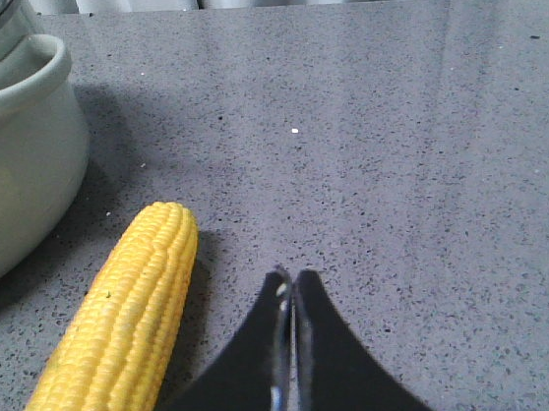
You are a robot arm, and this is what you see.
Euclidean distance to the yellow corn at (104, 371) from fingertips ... 4.6 inches.
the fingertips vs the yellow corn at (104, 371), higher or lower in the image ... Higher.
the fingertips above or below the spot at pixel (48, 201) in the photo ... Below.
